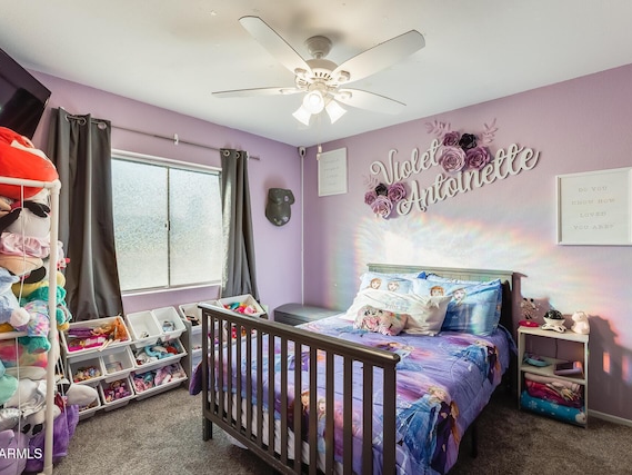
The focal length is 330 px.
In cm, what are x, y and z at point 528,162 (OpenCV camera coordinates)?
(166, -58, 255)

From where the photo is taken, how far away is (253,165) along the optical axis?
360 cm

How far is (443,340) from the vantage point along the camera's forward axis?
2206 millimetres

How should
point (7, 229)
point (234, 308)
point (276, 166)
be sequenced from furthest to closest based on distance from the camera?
point (276, 166) > point (234, 308) > point (7, 229)

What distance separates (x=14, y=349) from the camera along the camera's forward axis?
1.67 m

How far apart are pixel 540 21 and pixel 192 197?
2900mm

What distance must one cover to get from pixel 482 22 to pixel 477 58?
376 millimetres

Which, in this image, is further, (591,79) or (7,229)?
(591,79)

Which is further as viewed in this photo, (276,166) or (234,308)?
(276,166)

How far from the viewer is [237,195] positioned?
3327 mm

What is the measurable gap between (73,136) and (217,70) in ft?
3.82

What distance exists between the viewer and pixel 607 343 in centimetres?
226

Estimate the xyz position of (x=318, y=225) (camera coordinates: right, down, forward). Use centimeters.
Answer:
(3, -15, 397)

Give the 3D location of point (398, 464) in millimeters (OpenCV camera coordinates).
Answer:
(298, 819, 1188)

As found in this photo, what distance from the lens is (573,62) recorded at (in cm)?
213

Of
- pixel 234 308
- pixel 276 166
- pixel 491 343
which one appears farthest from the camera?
pixel 276 166

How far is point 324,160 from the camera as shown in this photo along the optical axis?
12.7 ft

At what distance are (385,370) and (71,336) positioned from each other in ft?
7.55

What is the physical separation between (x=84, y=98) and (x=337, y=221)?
251 cm

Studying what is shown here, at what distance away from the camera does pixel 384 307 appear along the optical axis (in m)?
2.62

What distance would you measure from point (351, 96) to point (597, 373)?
2.54m

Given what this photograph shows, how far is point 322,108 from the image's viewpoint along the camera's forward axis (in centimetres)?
185

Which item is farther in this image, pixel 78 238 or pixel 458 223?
pixel 458 223
